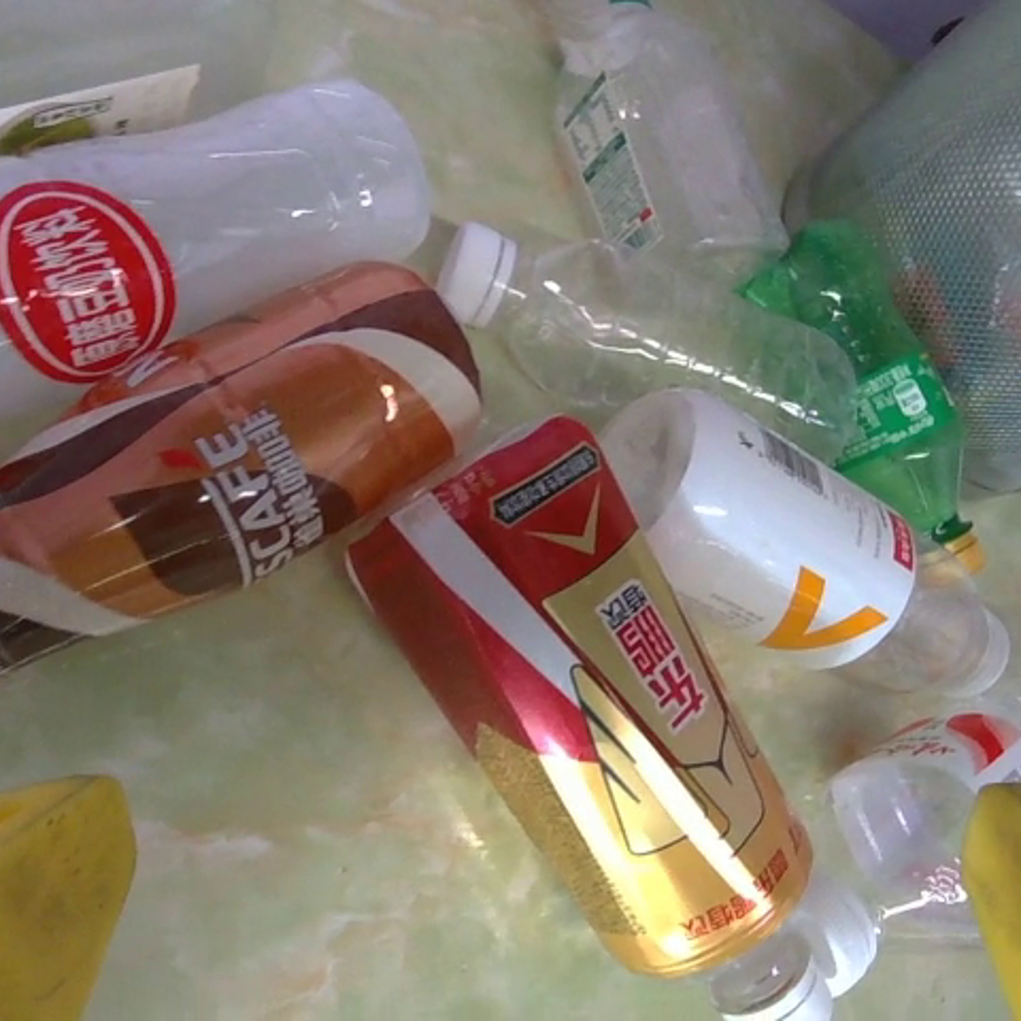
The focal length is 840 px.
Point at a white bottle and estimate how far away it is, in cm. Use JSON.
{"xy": [13, 277], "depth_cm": 16.9}
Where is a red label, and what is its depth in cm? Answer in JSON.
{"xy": [79, 281], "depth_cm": 17.6}
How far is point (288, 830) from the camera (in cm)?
21.1
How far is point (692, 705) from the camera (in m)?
0.210
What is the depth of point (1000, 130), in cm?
32.8
